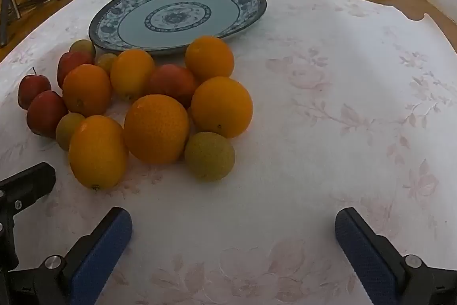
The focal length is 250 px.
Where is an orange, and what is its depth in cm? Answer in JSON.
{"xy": [157, 122], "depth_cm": 10.9}
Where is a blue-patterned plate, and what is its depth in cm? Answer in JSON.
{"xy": [159, 16], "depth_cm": 21.9}
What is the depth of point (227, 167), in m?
0.114
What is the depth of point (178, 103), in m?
0.118
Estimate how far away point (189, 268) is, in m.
0.099
